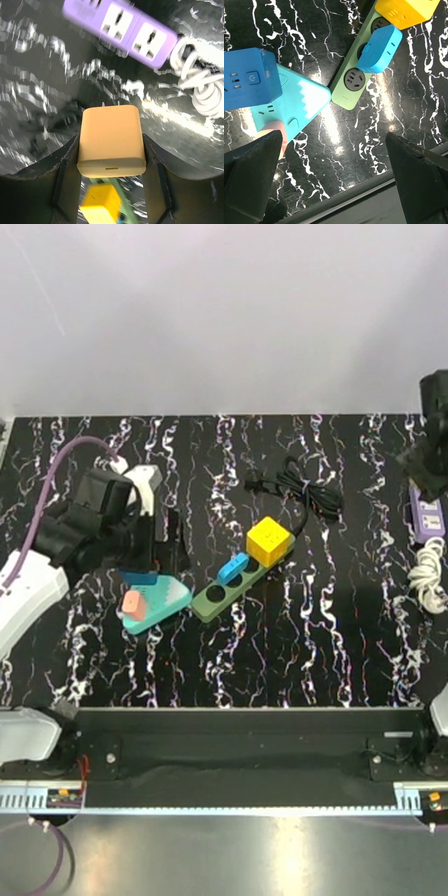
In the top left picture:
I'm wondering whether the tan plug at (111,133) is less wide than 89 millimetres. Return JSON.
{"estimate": true}
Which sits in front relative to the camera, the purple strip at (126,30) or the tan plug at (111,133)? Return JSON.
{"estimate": "tan plug"}
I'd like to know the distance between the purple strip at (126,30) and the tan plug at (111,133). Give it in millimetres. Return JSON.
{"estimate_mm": 173}
